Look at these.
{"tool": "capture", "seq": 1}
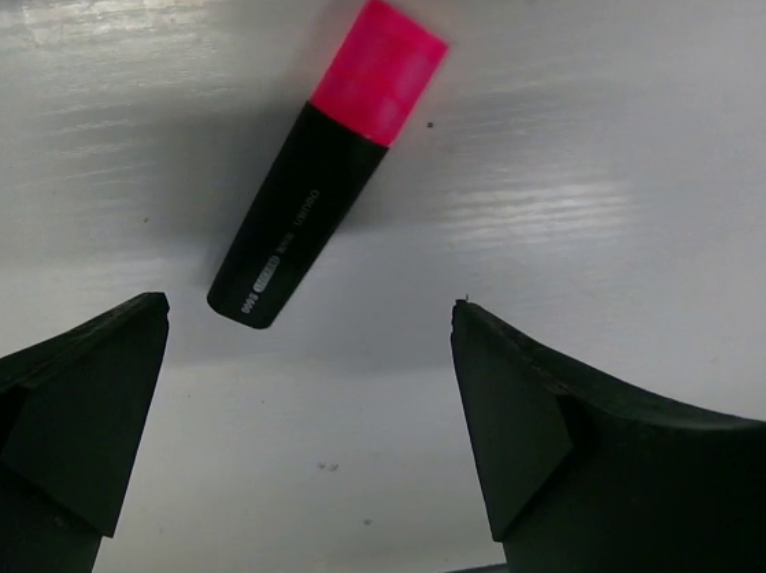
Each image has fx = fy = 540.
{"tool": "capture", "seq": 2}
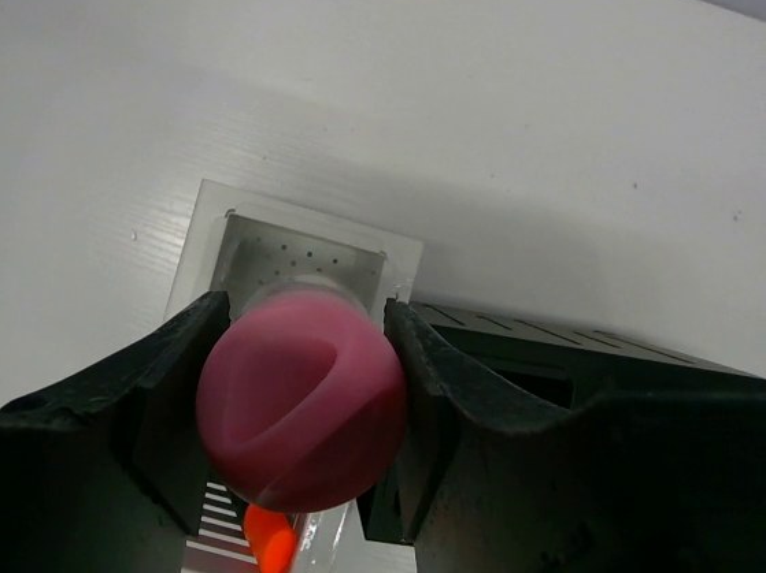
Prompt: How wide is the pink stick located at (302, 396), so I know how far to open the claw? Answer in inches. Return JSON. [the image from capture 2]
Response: {"value_in": 1.6}

